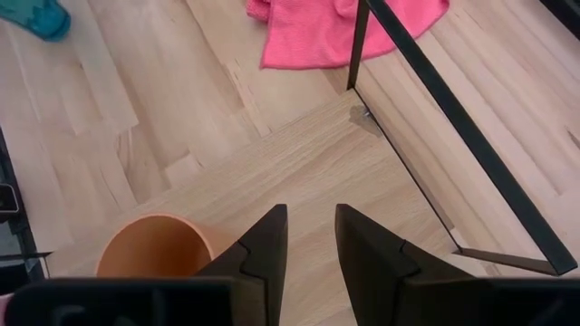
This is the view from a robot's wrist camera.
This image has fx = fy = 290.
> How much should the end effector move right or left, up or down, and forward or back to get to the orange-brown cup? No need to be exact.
Left: 5 in; down: 4 in; forward: 4 in.
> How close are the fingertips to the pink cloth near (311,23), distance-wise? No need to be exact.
14 in.
